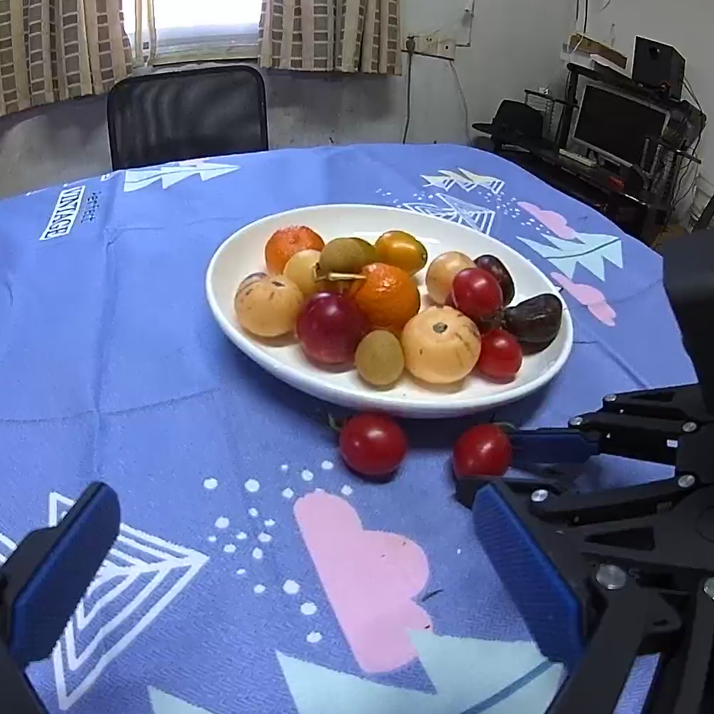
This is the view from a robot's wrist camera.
### Which side of the image would the tomato at (372, 441) move toward on its way to the white plate at (238, 259), the left or the right?
Left

### If you use the tomato at (372, 441) as a reference, is the monitor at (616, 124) on the left or the right in the photo?
Right

### If the white plate at (238, 259) stays put, does the monitor need a nudge closer to the camera or farther from the camera to meet it?
Closer

### What is the depth of the tomato at (372, 441) relative to the white plate at (238, 259), as seen from the camera: farther or closer?
Closer

### Regarding the picture, is the white plate at (238, 259) down or up from the tomato at (372, 441)?
Up

### On screen, relative to the monitor, is the white plate at (238, 259) up or down?
Down

### Is the tomato at (372, 441) too wide to be grasped by fingers that can open only to 6.6 centimeters? Return a boolean.
False

